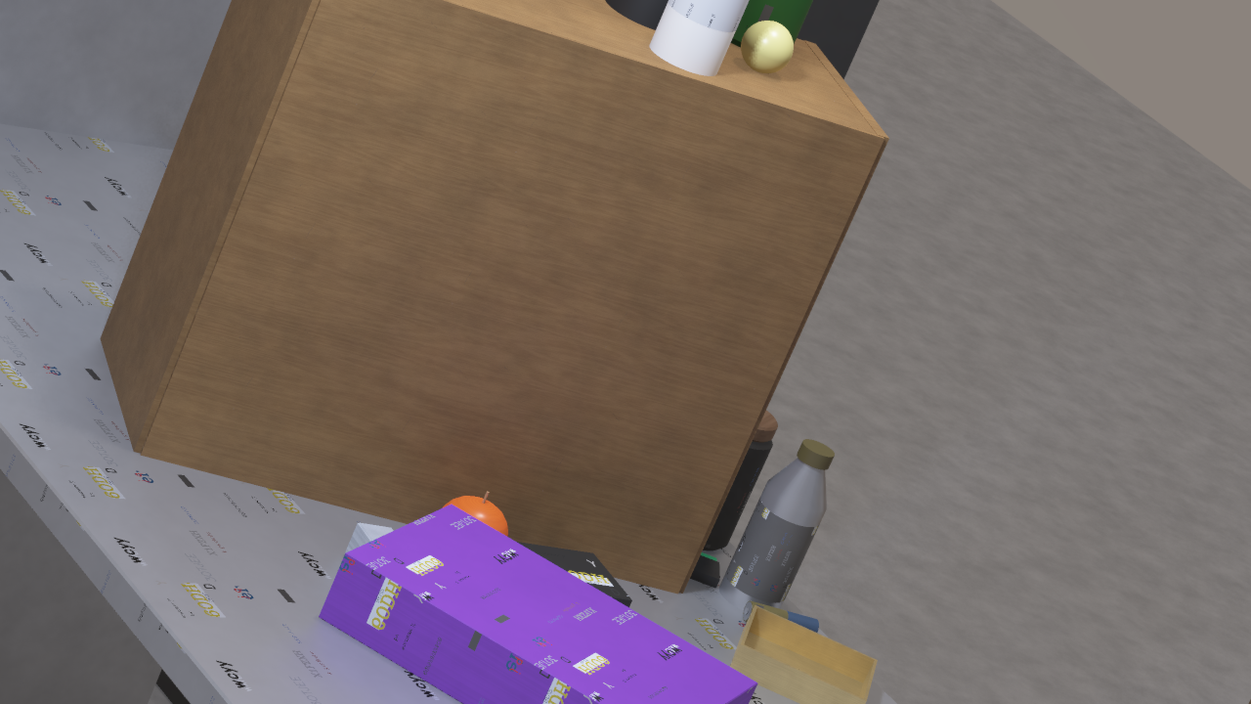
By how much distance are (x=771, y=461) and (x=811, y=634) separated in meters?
2.652

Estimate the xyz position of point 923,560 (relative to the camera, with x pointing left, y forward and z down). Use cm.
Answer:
(-44.2, 590.1, 31.0)

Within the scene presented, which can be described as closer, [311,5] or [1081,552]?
[311,5]

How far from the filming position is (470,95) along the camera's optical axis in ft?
10.363

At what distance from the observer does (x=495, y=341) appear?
10.695 ft

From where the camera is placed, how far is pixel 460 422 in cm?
328.5

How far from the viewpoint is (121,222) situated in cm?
368.5

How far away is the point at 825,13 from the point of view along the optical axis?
4321mm

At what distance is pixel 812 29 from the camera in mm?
4323

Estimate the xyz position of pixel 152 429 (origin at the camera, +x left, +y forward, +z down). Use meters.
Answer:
(0.382, 3.219, 0.063)

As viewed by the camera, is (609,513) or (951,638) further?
(951,638)

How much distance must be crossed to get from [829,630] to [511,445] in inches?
88.95

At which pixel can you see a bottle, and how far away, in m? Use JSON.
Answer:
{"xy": [780, 530], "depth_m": 3.406}

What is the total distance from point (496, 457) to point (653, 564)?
182 millimetres

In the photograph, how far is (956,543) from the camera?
237.21 inches

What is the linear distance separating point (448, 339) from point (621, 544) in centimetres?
25.6

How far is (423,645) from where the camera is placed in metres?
3.049

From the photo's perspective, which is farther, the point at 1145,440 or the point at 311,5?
the point at 1145,440

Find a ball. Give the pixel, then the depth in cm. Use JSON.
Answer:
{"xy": [767, 47], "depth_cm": 327.1}
